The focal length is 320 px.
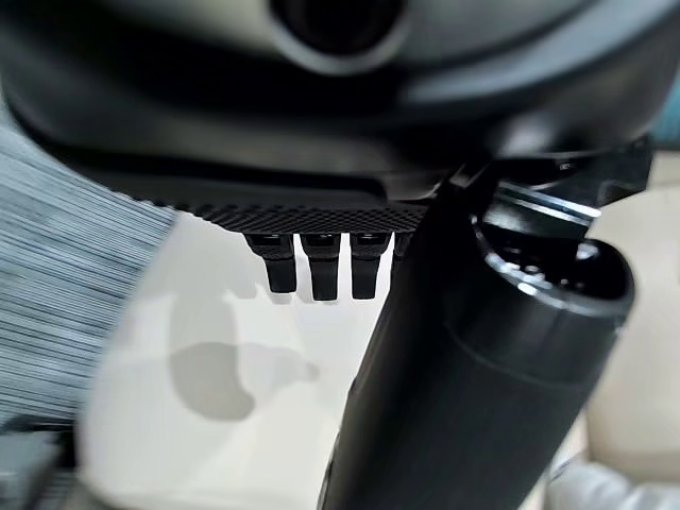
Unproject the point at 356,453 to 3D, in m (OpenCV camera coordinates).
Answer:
(0.000, 0.040, 0.070)

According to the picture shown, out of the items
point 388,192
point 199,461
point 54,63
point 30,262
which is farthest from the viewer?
point 30,262

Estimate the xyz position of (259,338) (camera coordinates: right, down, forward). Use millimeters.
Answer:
(-69, 51, 231)

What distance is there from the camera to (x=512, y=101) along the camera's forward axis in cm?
4.7

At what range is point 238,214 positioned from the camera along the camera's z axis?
0.077 meters

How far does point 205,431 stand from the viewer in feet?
0.676

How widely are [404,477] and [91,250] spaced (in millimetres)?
712

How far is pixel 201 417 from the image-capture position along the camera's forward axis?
20.6cm

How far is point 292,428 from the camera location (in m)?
0.232

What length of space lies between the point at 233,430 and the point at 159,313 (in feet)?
0.301

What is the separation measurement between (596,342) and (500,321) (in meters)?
0.014

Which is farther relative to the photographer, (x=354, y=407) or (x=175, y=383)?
(x=175, y=383)

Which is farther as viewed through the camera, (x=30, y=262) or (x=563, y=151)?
(x=30, y=262)

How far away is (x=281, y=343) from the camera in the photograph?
23.8 centimetres

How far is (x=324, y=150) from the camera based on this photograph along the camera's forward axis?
5.3cm

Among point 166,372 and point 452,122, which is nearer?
point 452,122

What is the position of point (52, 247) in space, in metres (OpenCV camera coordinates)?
(-0.521, -0.035, 0.551)

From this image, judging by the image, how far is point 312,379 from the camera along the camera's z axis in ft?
0.803

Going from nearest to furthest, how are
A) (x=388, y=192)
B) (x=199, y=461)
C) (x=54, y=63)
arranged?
1. (x=54, y=63)
2. (x=388, y=192)
3. (x=199, y=461)

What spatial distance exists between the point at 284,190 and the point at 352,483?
0.064 meters

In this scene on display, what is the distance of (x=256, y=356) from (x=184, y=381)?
0.046 meters

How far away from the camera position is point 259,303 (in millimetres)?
235

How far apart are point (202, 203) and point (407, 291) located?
47 millimetres
